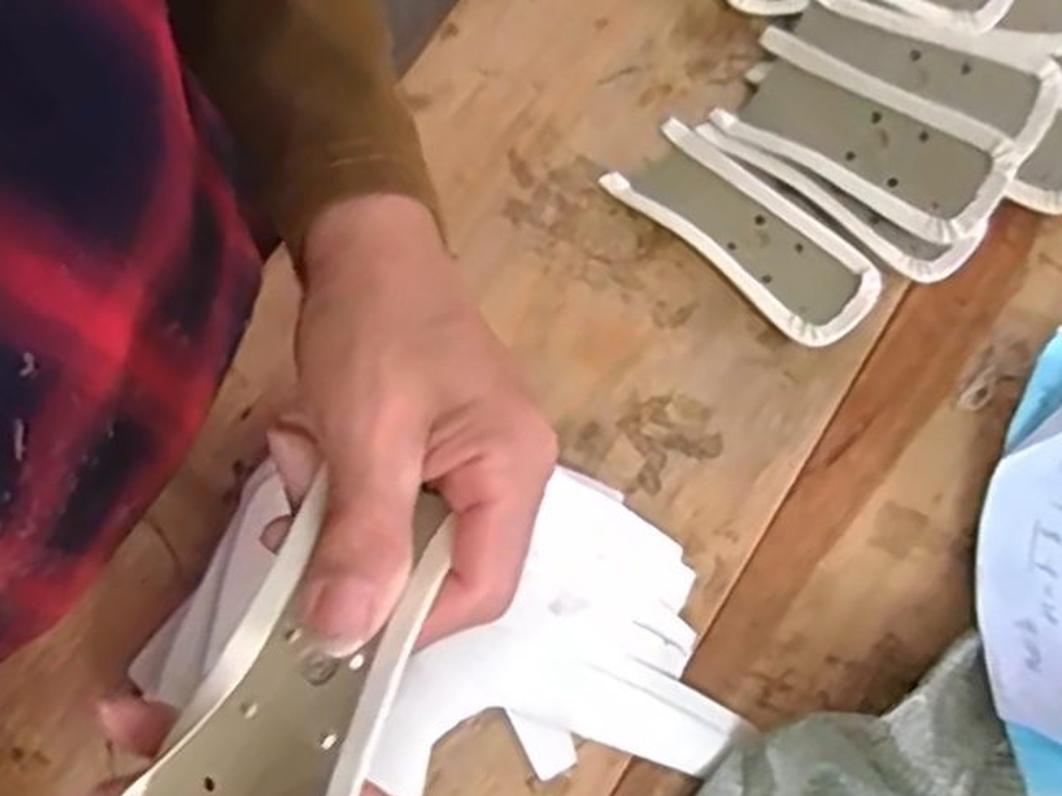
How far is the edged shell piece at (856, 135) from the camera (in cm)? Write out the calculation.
Opposite edges: (760, 39), (1000, 197)
Physical size: about 11.8 cm
Size in pixels = sqrt((1000 - 760)^2 + (197 - 39)^2) = 287 px
Focal length: about 990 px
Depth = focal length * physical size / size in pixels = 990 * 11.8 / 287 = 40.7 cm
